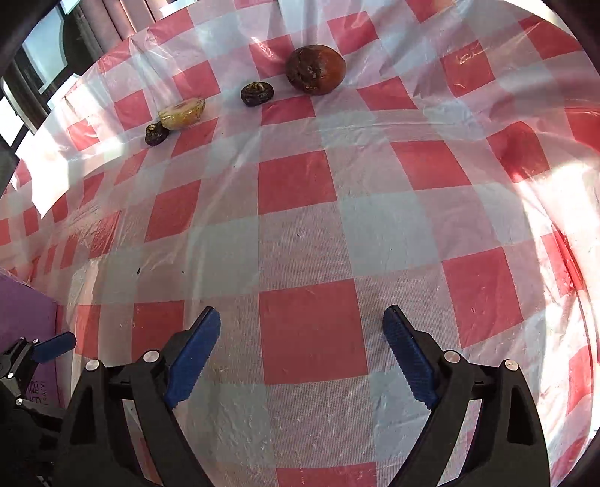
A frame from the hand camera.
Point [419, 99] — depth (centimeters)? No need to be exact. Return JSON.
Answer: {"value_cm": 19}
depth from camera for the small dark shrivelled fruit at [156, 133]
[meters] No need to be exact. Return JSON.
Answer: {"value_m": 0.23}
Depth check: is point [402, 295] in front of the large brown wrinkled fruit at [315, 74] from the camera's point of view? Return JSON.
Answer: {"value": true}
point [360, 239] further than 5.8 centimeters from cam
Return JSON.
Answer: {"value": true}
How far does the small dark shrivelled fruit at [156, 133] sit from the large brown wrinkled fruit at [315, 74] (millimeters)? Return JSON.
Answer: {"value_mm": 214}
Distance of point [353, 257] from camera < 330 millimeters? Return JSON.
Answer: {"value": true}
